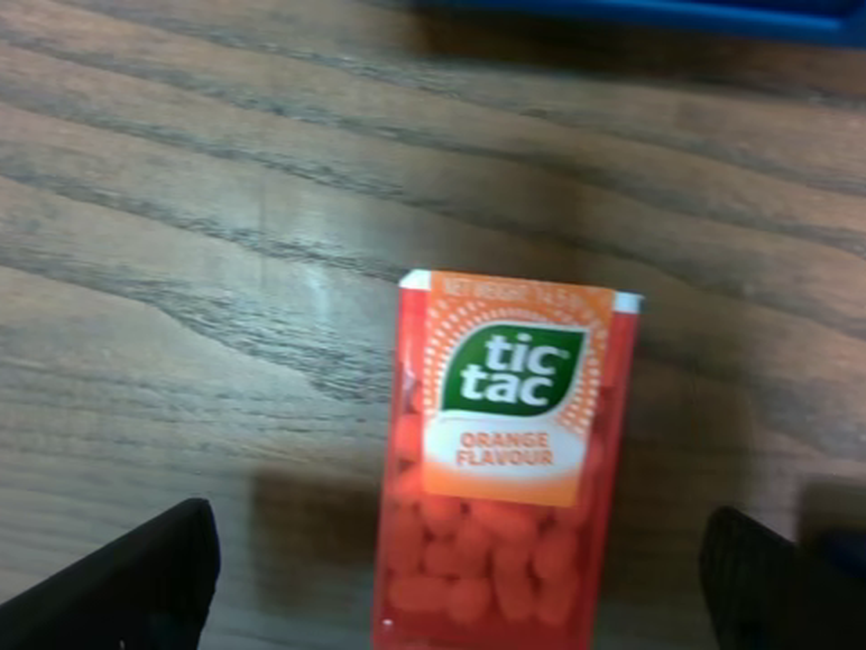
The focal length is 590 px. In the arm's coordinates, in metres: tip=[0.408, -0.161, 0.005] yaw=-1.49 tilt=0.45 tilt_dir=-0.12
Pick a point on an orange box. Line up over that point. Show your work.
Orange box: pixel (500, 473)
Where the gripper would land: (448, 543)
Offset right in the picture ≈ 0.008 m
Offset up in the picture ≈ 0.011 m
Picture right, in the arm's axes = (cos(yaw), sin(yaw)) = (cos(-1.49), sin(-1.49)) = (0.081, -0.997)
Picture up, in the arm's axes = (-sin(yaw), cos(yaw)) = (0.997, 0.081)
Move = offset right × picture right + offset up × picture up = 0.008 × (0.081, -0.997) + 0.011 × (0.997, 0.081) = (0.012, -0.007) m
Goal = tip + move = (0.408, -0.161) + (0.012, -0.007) = (0.420, -0.168) m
Distance to move = √(0.012² + (-0.007)²) = 0.014 m
Lined up before moving (within 0.02 m)? 0.014 < 0.02, so yes
